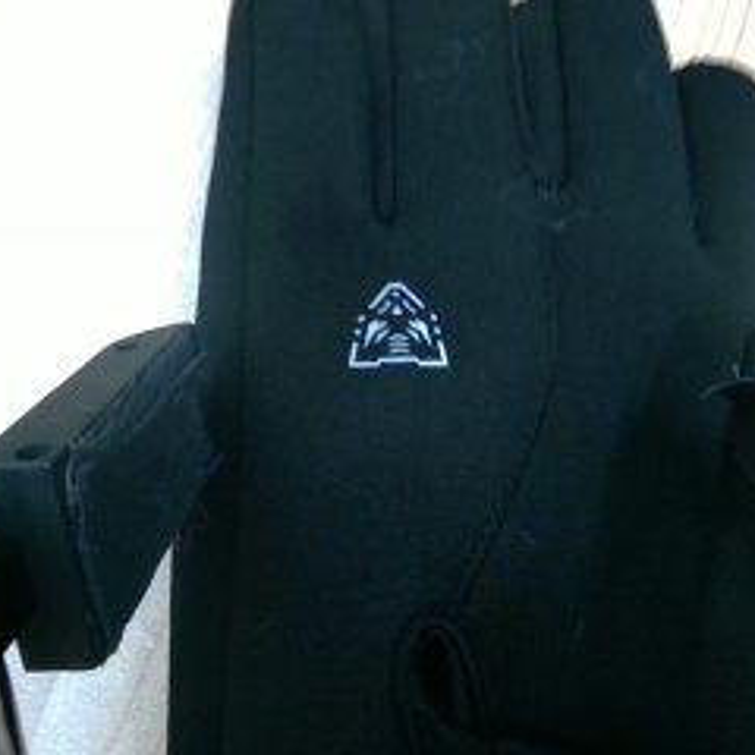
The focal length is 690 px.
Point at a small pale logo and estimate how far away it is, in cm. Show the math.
Position in the image: (394, 335)
Edges: (357, 325), (438, 325)
Size in pixels = 438 - 357 = 81 px
Real size ≈ 1.4 cm
Distance from the camera = focal length × real size / size in pixels = 690 × 1.4 / 81 = 11.9 cm
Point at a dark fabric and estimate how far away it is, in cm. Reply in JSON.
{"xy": [492, 196], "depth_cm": 12.9}
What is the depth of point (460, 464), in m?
0.109
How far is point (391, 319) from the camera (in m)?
0.117
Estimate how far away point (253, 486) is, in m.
0.105
